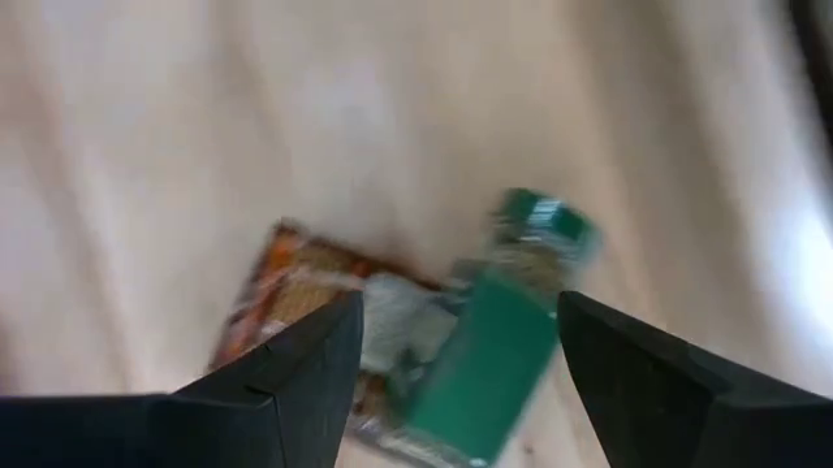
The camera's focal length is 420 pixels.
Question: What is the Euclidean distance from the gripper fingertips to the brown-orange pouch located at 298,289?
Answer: approx. 3.8 inches

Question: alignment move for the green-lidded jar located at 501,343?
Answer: right 0.7 inches / down 1.3 inches

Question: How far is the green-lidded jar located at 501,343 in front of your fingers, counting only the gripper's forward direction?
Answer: approx. 1.2 inches

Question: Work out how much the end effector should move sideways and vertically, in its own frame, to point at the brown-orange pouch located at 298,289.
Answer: left 2.5 inches / down 1.2 inches

